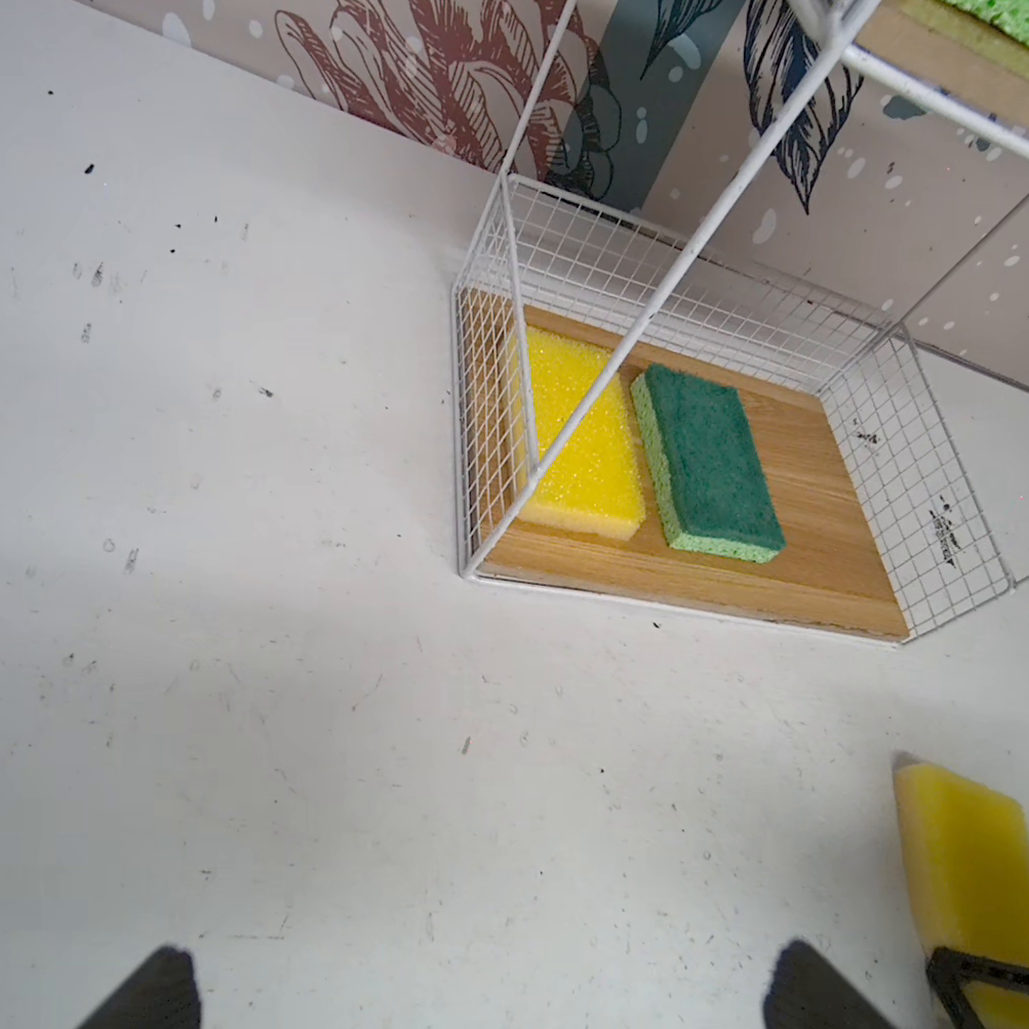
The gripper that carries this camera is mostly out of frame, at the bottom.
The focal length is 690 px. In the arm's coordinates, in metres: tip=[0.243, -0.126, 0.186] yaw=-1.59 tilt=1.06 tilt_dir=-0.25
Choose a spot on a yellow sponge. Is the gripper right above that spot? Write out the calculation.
Yellow sponge: pixel (964, 831)
Going straight down, the gripper lands at: (274, 1015)
Error right in the image ≈ 0.338 m
Error up in the image ≈ 0.076 m
Image right, in the arm's axes = (cos(yaw), sin(yaw)) = (cos(-1.59), sin(-1.59)) = (-0.019, -1.000)
Image up, in the arm's axes = (-sin(yaw), cos(yaw)) = (1.000, -0.019)
Move = error right × image right + error up × image up = 0.338 × (-0.019, -1.000) + 0.076 × (1.000, -0.019) = (0.070, -0.339) m
Goal = tip + move = (0.243, -0.126) + (0.070, -0.339) = (0.313, -0.465) m
Length of the move = √(0.070² + (-0.339)²) = 0.346 m
Lined up (within 0.02 m)? 0.346 ≥ 0.02, so no
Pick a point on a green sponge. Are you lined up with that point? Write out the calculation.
Green sponge: pixel (711, 488)
Going straight down, the gripper lands at: (274, 1015)
Error right in the image ≈ 0.203 m
Error up in the image ≈ 0.241 m
Image right, in the arm's axes = (cos(yaw), sin(yaw)) = (cos(-1.59), sin(-1.59)) = (-0.019, -1.000)
Image up, in the arm's axes = (-sin(yaw), cos(yaw)) = (1.000, -0.019)
Move = error right × image right + error up × image up = 0.203 × (-0.019, -1.000) + 0.241 × (1.000, -0.019) = (0.237, -0.208) m
Goal = tip + move = (0.243, -0.126) + (0.237, -0.208) = (0.480, -0.334) m
Length of the move = √(0.237² + (-0.208)²) = 0.315 m
Lined up (within 0.02 m)? 0.315 ≥ 0.02, so no
